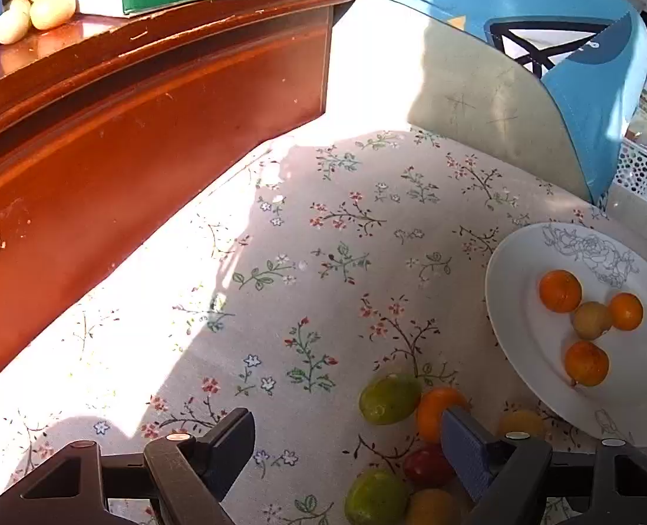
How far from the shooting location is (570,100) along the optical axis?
0.34 metres

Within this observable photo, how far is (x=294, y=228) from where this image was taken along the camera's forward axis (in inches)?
13.46

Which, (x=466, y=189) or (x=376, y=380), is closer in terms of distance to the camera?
(x=376, y=380)

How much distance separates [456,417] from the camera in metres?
0.13

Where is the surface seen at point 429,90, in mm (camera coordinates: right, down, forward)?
(106, -180, 424)

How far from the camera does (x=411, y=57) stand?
0.41 meters

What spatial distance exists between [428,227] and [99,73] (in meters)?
0.27

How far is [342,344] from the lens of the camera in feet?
0.88

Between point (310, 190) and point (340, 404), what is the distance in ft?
0.64

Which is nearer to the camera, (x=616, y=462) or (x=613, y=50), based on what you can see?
(x=616, y=462)

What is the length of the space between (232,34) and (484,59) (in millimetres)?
232

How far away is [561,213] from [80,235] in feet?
1.32

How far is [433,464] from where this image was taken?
0.20 meters

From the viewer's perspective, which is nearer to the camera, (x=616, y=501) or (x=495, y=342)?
(x=616, y=501)

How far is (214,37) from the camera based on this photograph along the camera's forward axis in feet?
0.97

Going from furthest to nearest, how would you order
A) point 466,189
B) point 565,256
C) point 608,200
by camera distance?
point 608,200 → point 466,189 → point 565,256

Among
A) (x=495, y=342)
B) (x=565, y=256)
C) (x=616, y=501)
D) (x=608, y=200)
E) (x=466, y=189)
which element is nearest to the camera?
(x=616, y=501)

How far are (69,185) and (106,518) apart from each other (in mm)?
248

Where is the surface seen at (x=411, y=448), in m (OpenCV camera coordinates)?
(0.048, 0.101, 0.221)

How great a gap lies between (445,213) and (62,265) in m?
0.30

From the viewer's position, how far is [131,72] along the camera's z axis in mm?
248

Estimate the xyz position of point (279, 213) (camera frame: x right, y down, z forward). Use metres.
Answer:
(-0.036, -0.039, 0.351)

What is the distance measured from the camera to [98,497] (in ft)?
0.22
